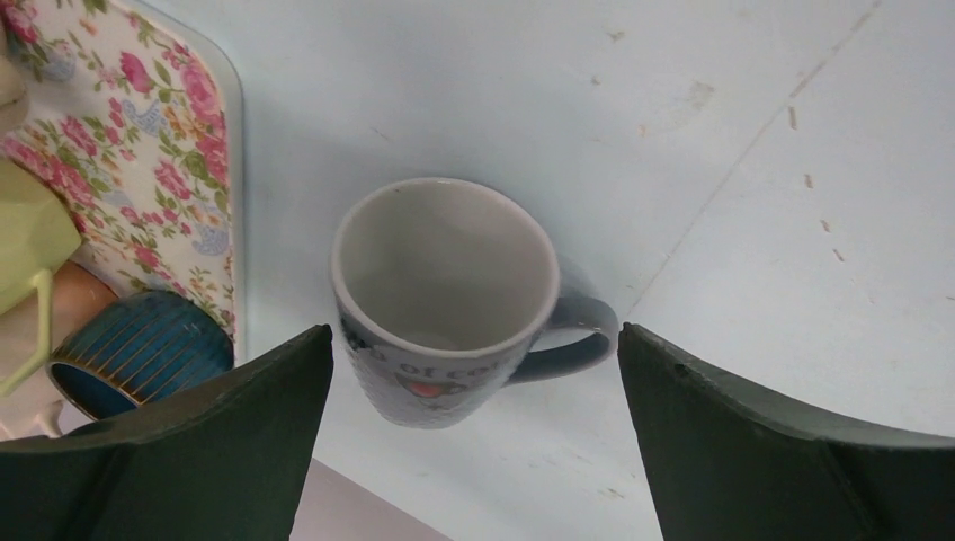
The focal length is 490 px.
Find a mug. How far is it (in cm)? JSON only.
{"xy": [446, 269], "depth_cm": 18.2}
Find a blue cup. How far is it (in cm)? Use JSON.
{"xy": [150, 348], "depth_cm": 26.1}
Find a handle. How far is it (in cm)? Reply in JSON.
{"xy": [585, 315], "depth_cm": 18.0}
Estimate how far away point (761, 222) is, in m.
0.145
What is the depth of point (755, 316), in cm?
16.5
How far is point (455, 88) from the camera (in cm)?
15.4
